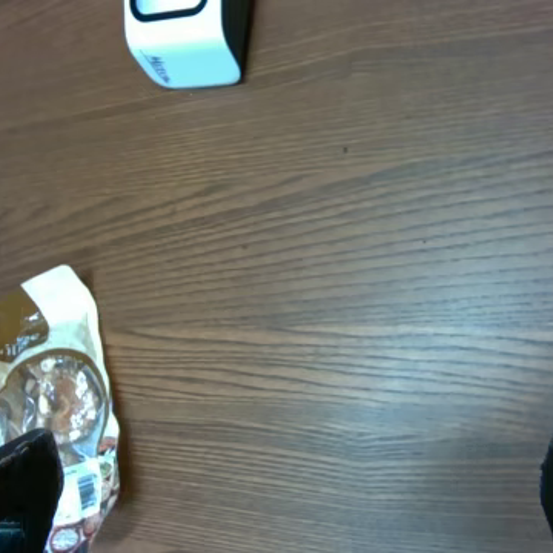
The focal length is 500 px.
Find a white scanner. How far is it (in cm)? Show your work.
Position in the image: (185, 33)
Edge pixels: (128, 44), (246, 44)
Size in the image = 246 − 128 = 118 px
Real size ≈ 9.7 cm
Depth = focal length × real size ÷ size in the image = 500 × 9.7 ÷ 118 = 41.1 cm
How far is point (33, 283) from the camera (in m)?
0.445
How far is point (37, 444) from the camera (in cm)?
8.7
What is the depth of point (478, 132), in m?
0.358
